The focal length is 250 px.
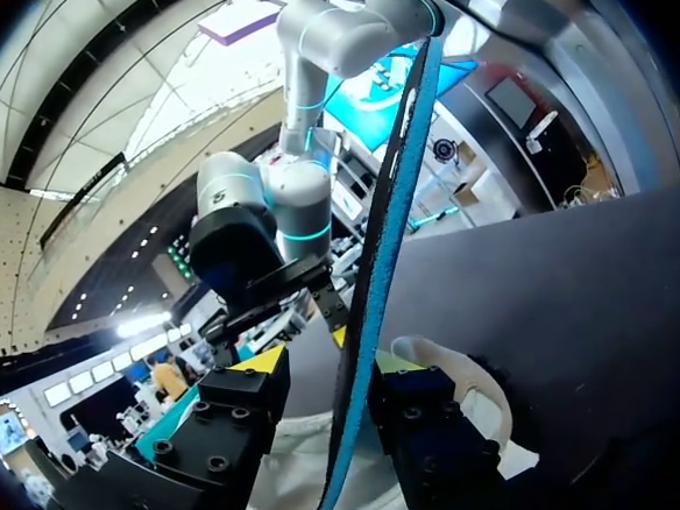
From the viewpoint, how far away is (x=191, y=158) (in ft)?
15.149

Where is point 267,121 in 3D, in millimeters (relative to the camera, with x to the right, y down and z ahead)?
(-1815, -3402, 5418)

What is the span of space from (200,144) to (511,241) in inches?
240.24

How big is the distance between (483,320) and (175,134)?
6400 millimetres

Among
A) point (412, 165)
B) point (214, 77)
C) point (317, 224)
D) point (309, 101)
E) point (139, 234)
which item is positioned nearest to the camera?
point (412, 165)

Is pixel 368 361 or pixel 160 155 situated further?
pixel 160 155

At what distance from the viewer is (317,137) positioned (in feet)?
2.082

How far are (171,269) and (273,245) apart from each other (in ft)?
23.479

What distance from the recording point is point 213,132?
4697 mm

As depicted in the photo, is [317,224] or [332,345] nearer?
[317,224]

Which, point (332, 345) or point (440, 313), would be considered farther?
point (332, 345)

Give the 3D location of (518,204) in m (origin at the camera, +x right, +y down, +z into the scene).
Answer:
(1.408, -0.392, 1.532)

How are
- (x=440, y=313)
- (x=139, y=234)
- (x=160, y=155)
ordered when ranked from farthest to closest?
(x=139, y=234)
(x=160, y=155)
(x=440, y=313)

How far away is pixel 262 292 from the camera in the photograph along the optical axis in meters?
0.211

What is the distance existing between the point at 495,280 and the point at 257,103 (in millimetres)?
6340

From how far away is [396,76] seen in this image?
3.828ft

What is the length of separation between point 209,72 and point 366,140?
4.809 m

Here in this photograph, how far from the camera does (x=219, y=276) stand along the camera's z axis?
0.187 metres

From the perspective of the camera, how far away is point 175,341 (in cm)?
548.0

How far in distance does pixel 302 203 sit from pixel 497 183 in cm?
188.4

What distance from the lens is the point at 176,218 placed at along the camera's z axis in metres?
5.420

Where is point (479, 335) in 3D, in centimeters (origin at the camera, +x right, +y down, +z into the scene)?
(15.5, 8.9, 23.2)

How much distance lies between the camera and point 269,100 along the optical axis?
5082mm
